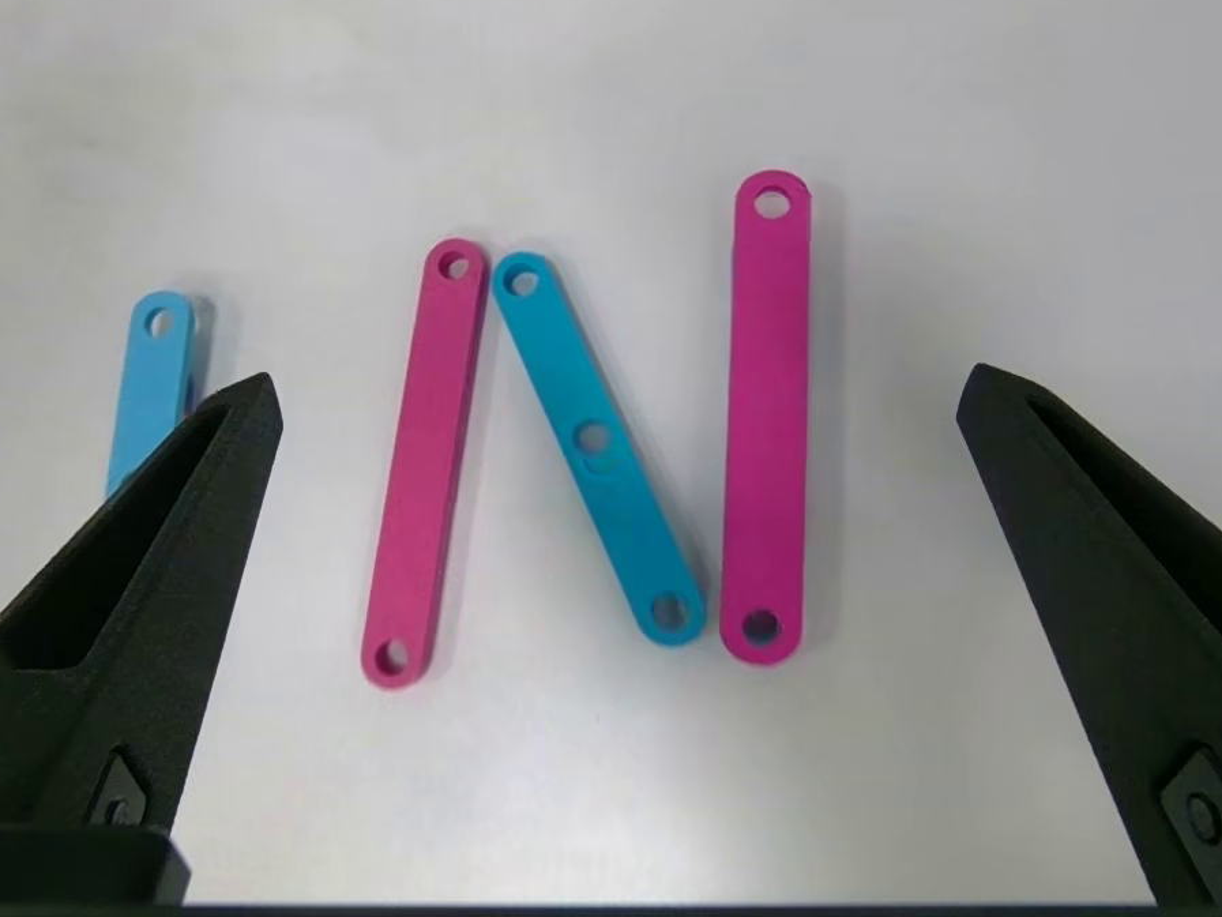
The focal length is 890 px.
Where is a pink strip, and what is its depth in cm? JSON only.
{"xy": [451, 299], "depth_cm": 25.4}
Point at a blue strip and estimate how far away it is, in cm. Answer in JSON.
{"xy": [578, 403], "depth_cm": 24.1}
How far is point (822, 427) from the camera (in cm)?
23.4
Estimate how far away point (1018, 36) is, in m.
0.249
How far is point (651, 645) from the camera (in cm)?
23.0
